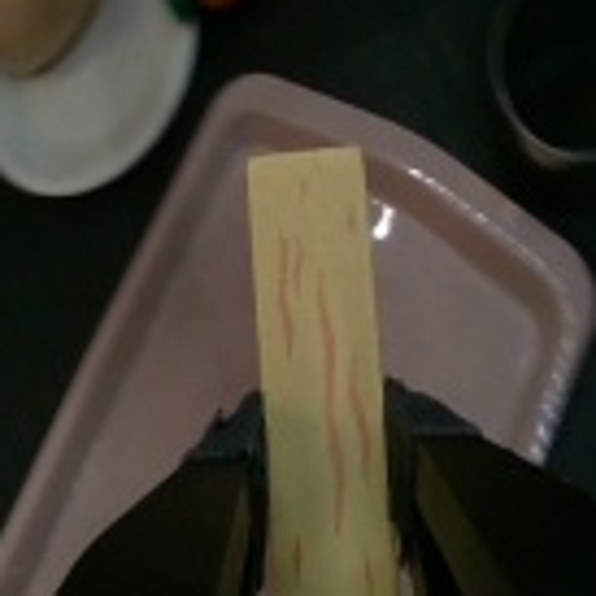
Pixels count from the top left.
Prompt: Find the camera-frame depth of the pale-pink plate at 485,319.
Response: Roughly 23.4 centimetres.

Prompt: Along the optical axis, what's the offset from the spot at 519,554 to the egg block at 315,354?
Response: Roughly 4.8 centimetres.

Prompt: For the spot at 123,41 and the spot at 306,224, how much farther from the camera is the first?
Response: Roughly 16.7 centimetres.

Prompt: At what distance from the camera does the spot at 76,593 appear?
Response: Roughly 7.8 centimetres.

